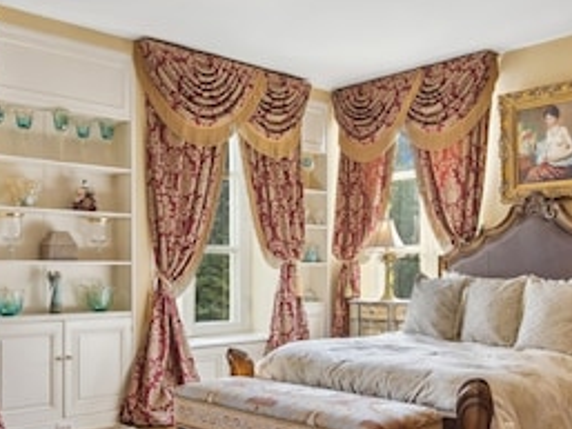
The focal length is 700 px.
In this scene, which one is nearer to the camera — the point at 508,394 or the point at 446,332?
the point at 508,394

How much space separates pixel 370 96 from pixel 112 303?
9.26 ft

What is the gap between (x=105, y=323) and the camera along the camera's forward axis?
16.2 feet

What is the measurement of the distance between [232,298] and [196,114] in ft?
5.33

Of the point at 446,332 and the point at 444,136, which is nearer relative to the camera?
the point at 446,332

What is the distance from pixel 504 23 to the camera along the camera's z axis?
4.82 metres

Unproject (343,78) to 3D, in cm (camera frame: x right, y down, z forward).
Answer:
(52, -117, 626)

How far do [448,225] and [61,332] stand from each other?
9.73 feet

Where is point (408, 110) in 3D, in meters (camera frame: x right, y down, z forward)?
(1.02, -0.85, 5.85)

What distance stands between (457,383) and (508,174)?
2.63 metres

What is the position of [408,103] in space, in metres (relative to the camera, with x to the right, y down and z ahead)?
(1.02, -0.90, 5.83)

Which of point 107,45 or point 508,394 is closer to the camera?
point 508,394

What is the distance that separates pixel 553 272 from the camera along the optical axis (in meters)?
4.75

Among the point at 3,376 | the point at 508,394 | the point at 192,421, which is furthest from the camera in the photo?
the point at 3,376

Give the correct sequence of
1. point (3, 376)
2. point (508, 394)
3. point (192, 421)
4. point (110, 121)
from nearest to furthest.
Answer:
point (508, 394)
point (192, 421)
point (3, 376)
point (110, 121)

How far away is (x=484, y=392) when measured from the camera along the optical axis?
112 inches

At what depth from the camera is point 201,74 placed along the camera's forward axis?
5443 millimetres

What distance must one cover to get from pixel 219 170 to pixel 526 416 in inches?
127

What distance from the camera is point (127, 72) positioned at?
5194 millimetres

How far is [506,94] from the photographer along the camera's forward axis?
208 inches

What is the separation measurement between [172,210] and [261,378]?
71.5 inches

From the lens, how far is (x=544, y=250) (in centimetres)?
484

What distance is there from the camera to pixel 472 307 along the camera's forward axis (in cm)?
434
